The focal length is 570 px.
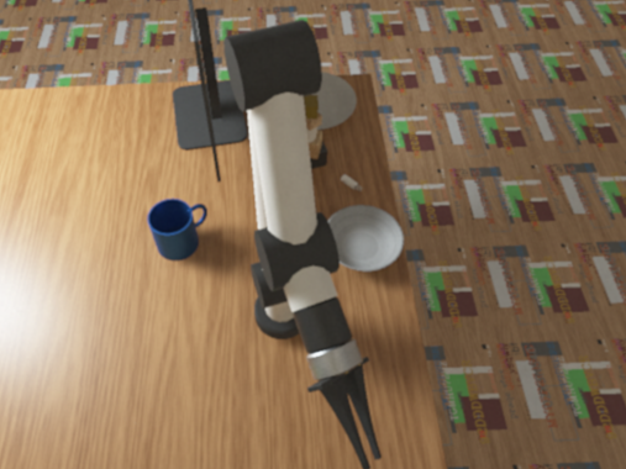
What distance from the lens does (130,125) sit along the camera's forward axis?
138.5 cm

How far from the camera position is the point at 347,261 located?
1174 millimetres

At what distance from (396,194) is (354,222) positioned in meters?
1.191

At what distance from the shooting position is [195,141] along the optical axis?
1.347 m

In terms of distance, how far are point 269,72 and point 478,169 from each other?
202.5cm

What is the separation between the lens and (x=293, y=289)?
69.5cm

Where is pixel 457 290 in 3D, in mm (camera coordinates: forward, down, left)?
(2135, 205, -527)

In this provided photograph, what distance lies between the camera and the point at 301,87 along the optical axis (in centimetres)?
60.8

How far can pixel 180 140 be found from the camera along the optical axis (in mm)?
1348

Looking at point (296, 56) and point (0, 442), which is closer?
point (296, 56)

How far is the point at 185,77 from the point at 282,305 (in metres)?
2.040

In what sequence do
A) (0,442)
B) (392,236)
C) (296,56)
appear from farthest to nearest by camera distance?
(392,236), (0,442), (296,56)

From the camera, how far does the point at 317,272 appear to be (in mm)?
695

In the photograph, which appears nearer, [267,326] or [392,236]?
[267,326]

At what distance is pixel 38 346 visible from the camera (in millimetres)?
1054

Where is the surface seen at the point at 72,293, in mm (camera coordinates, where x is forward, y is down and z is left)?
(1119, 118, 484)

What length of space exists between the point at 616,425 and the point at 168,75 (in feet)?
7.647
